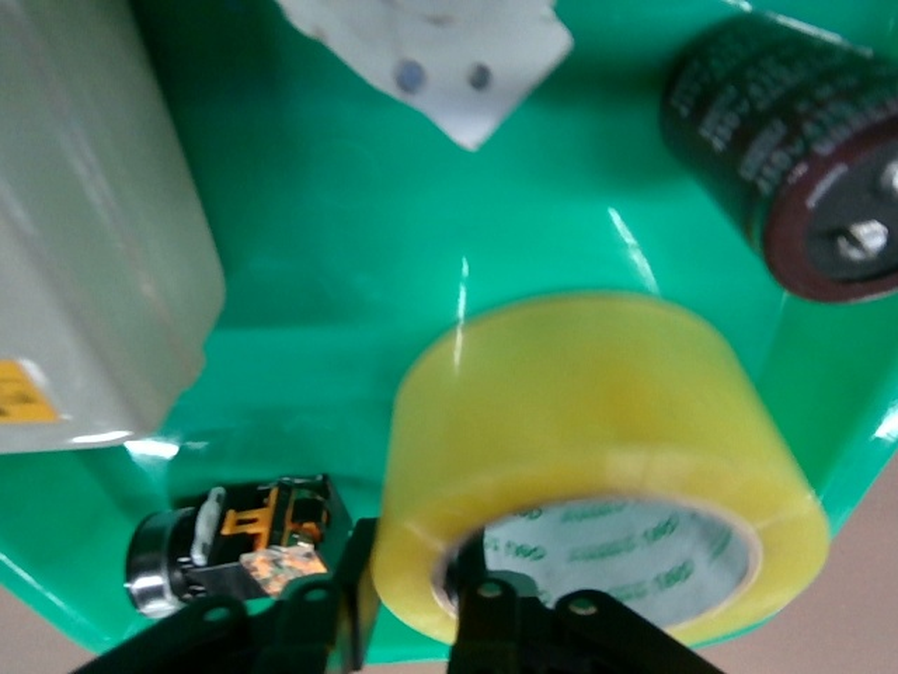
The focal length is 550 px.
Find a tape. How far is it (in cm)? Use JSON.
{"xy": [594, 431], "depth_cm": 10.6}
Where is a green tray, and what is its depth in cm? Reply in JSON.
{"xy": [351, 216], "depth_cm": 12.5}
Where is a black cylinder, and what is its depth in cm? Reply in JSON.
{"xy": [780, 113], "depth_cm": 7.3}
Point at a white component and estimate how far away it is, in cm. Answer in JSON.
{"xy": [463, 59], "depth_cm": 7.2}
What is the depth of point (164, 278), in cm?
10.3
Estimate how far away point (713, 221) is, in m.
0.125
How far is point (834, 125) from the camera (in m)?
0.066
